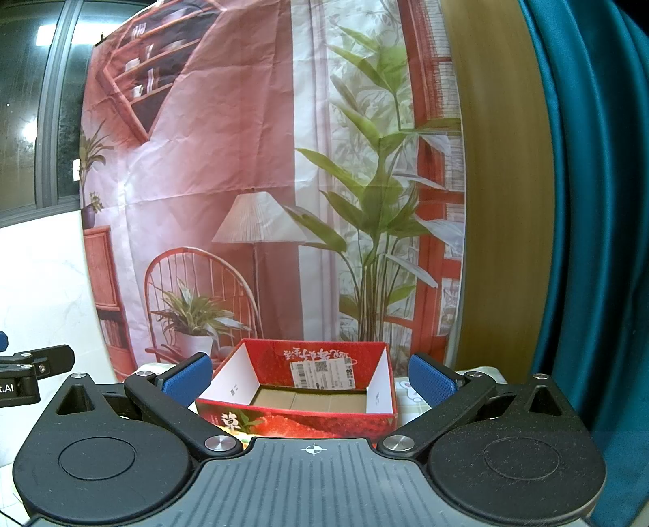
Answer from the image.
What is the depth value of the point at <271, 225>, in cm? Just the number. 70.4
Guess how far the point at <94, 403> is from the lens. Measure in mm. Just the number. 61
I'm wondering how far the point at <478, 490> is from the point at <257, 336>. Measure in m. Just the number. 0.790
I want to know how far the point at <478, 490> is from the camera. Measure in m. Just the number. 0.038
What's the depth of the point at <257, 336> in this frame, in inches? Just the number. 31.5
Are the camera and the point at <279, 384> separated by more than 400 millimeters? yes
